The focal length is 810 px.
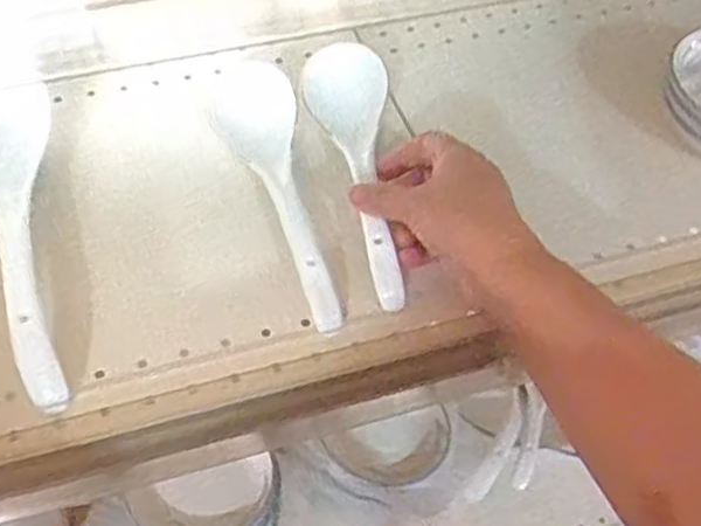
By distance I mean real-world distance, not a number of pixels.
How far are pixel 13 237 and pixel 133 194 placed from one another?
8.7cm

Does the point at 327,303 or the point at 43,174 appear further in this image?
the point at 43,174

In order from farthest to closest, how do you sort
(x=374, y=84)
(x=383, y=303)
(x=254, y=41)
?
(x=254, y=41), (x=374, y=84), (x=383, y=303)

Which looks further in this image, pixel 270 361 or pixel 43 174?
pixel 43 174

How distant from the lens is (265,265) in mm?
520

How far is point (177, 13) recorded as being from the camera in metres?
0.676

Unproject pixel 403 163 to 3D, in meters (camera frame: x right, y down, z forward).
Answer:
(0.035, -0.066, 0.534)

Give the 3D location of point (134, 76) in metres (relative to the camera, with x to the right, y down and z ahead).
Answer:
(-0.172, -0.149, 0.643)

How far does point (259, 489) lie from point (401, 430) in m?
0.160

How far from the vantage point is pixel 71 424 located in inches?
17.49

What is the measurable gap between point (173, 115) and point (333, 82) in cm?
12.1

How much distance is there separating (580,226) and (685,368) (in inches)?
7.97

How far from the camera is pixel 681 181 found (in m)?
0.600

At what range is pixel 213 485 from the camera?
0.722 metres

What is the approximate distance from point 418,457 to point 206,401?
0.386 metres

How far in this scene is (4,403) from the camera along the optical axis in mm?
455

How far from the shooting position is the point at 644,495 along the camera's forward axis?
38.7cm

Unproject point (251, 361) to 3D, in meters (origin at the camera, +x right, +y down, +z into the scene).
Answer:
(-0.059, 0.059, 0.478)

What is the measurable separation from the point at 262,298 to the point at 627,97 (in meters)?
0.321

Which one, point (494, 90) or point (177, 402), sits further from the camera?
point (494, 90)

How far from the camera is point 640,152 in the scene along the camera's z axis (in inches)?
24.02

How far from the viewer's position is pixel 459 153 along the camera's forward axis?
0.500 m

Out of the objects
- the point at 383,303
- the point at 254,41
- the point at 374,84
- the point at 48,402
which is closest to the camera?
the point at 48,402
